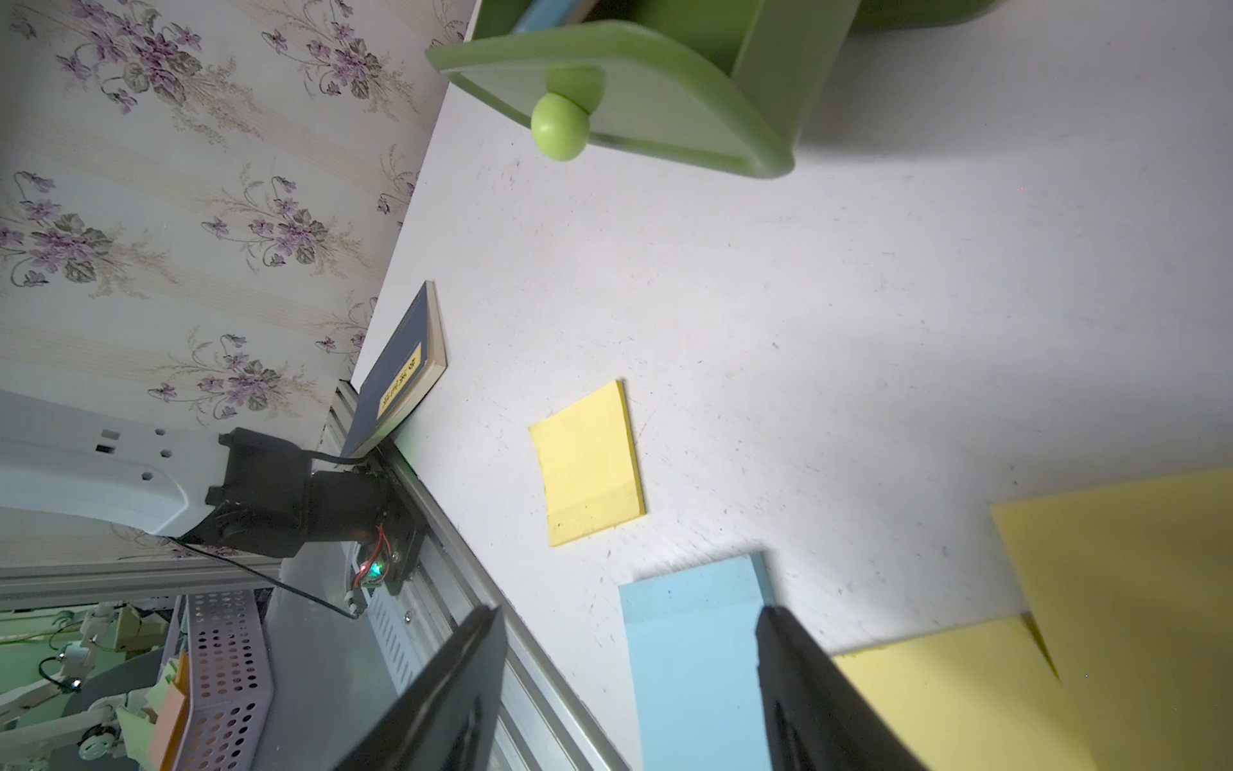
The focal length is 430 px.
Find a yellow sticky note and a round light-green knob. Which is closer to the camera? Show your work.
Yellow sticky note: at (584, 440), depth ≈ 26.9 cm
Round light-green knob: at (559, 119), depth ≈ 16.9 cm
Depths: 16.9 < 26.9
Answer: round light-green knob
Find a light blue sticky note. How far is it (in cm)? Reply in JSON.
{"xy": [691, 611], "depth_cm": 19.1}
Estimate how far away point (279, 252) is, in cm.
59.5
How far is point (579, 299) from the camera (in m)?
0.310
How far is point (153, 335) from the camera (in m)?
0.537
